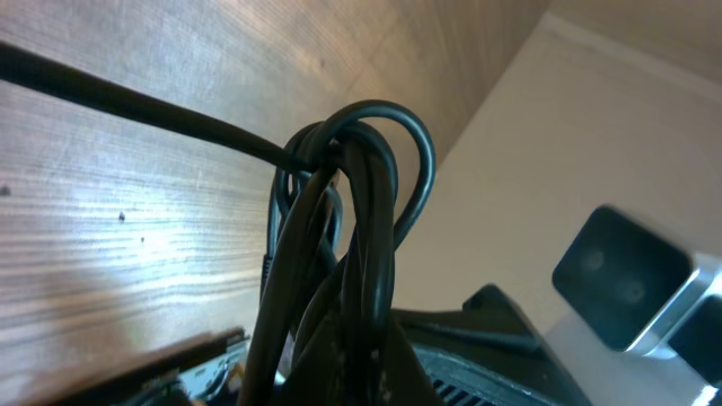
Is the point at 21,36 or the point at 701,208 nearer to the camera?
the point at 21,36

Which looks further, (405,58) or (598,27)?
(598,27)

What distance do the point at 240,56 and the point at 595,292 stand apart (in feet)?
0.806

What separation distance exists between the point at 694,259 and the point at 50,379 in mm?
416

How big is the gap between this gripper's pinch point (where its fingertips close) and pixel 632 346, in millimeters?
99

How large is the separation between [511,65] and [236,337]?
2.361 feet

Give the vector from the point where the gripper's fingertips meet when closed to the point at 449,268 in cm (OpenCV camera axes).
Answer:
(18.9, 10.5, 68.7)

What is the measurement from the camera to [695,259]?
113 millimetres

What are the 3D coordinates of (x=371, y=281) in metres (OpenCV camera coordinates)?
(0.002, 0.018, 0.083)

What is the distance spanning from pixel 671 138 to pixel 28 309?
0.887 meters

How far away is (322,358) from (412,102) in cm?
47.1

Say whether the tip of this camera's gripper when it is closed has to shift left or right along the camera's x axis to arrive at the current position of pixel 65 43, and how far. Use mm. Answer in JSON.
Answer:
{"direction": "left", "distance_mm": 139}

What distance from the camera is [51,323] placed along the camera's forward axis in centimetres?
26.0

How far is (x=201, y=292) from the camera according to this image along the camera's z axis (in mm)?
386

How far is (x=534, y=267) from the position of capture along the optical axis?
28.24 inches

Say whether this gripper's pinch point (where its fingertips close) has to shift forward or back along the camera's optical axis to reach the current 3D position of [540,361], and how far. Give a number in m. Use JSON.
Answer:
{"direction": "forward", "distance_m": 0.034}

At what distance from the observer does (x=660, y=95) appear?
0.649 metres

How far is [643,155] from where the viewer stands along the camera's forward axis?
655mm

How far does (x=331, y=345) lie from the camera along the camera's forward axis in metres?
0.075

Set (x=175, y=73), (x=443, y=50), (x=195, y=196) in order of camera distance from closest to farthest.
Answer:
1. (x=175, y=73)
2. (x=195, y=196)
3. (x=443, y=50)

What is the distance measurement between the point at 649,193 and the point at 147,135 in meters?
0.776

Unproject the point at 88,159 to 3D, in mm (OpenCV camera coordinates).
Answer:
(-160, -26, 212)

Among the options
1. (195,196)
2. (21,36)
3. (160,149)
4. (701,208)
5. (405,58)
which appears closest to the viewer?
(21,36)

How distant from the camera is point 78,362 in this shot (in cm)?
30.5

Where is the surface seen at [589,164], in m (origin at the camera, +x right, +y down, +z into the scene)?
(0.431, -0.076, 0.688)

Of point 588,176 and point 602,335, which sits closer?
point 602,335

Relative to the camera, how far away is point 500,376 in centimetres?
11.4
